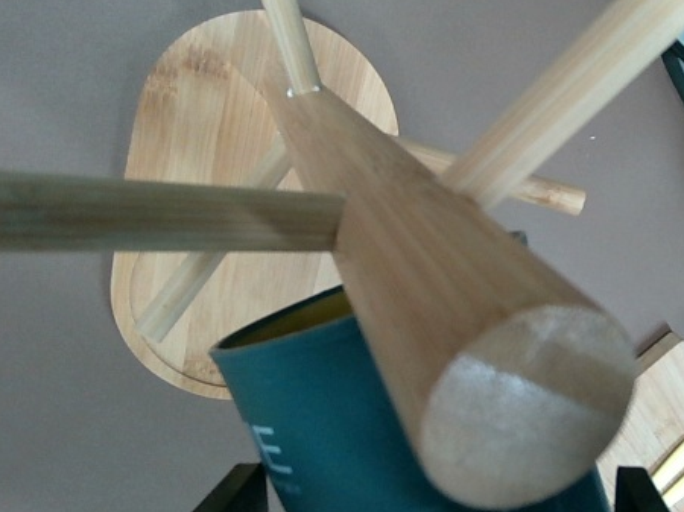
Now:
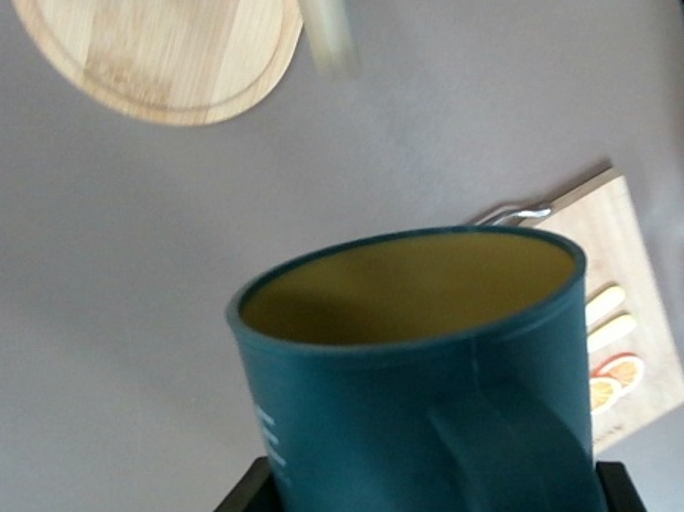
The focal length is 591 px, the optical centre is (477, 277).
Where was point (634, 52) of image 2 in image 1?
[676, 229]
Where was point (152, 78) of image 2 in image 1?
hidden
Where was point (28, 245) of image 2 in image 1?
out of view
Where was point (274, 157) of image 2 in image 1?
hidden
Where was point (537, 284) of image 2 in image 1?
out of view
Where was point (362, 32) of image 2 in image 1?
hidden
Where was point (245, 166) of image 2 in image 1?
hidden
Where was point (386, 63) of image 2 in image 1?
hidden
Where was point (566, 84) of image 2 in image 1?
[617, 272]
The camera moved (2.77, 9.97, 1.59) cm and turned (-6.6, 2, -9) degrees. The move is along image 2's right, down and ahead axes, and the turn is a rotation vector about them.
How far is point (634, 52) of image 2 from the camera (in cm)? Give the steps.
In image 1: (676, 229)
Lens distortion: small
Without the rotation = (676, 229) rotated by (6.6, -2, 9) degrees = (666, 191)
Shift in y = 191 - 52 = 139 px
Pixels from centre = 191 - 277 = -86 px
Depth = (focal length * move down - pixels from centre * move ahead) / shift = (591 * 9.97 - (-86) * 1.59) / 139 = (5892.27 - (-136.74)) / 139 = 6029.01 / 139 = 43.4 cm
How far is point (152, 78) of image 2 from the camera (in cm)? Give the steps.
In image 1: hidden, so can't triangulate
Depth by eye ~ 32.5 cm
